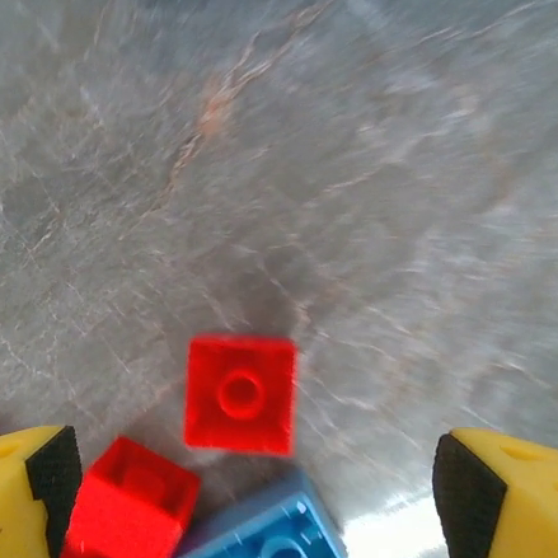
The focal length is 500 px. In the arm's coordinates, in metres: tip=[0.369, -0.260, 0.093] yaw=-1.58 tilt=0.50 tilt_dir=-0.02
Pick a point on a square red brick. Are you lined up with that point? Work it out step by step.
Square red brick: at (242, 394)
Going straight down, the gripper lands at: (257, 392)
Offset right in the picture ≈ -0.005 m
Offset up in the picture ≈ -0.001 m
Picture right, in the arm's axes = (cos(yaw), sin(yaw)) = (cos(-1.58), sin(-1.58)) = (-0.009, -1.000)
Picture up, in the arm's axes = (-sin(yaw), cos(yaw)) = (1.000, -0.009)
Move = offset right · picture right + offset up · picture up = -0.005 · (-0.009, -1.000) + (-0.001) · (1.000, -0.009) = (-0.001, 0.005) m
Target = tip + move = (0.369, -0.260) + (-0.001, 0.005) = (0.368, -0.255) m
Length of the move = √((-0.001)² + 0.005²) = 0.005 m
Lined up (within 0.02 m)? 0.005 < 0.02, so yes
